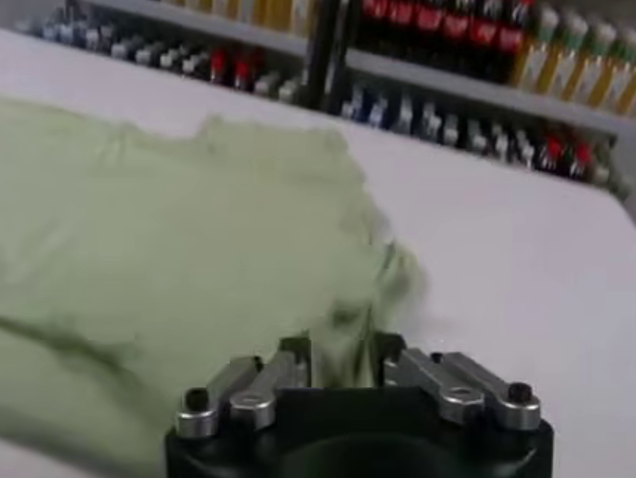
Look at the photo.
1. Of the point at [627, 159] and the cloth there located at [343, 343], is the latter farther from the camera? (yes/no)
no
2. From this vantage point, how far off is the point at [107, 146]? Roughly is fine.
It's 48 centimeters away.
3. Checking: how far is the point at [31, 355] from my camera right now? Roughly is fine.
29 centimeters or so.
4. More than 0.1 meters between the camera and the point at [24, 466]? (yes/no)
yes
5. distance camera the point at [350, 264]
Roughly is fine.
The point at [350, 264] sits about 38 centimeters away.
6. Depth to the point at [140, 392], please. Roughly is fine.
Depth: 28 centimeters.
